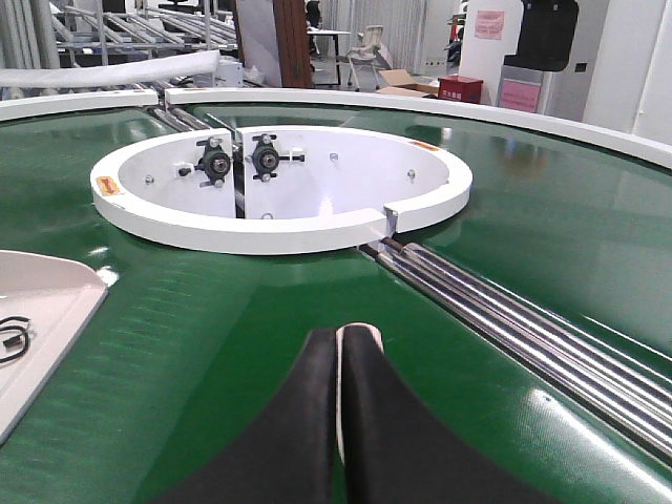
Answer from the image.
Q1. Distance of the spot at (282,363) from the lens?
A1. 468 mm

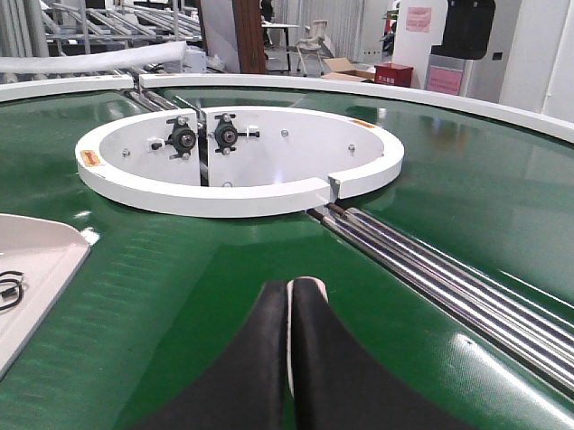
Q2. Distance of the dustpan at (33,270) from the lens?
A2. 515 mm

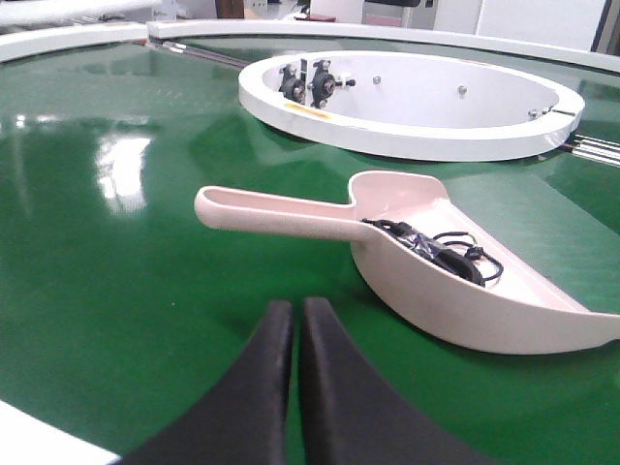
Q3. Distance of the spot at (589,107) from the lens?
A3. 943 mm

